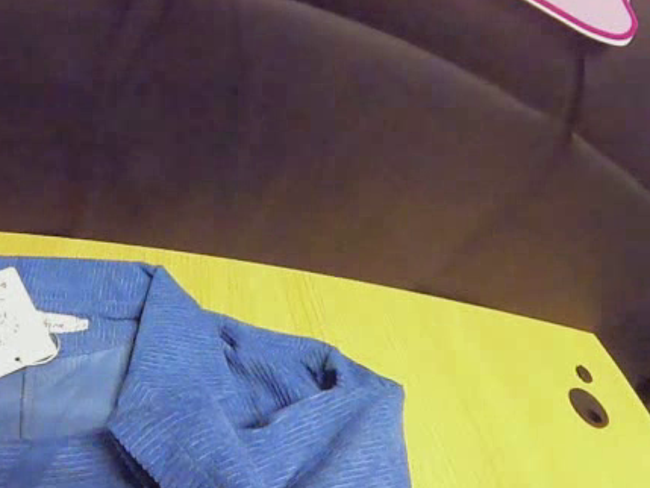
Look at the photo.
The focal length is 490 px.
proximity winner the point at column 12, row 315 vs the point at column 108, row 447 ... the point at column 108, row 447
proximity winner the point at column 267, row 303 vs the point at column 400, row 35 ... the point at column 400, row 35
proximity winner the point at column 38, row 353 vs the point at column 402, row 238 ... the point at column 38, row 353
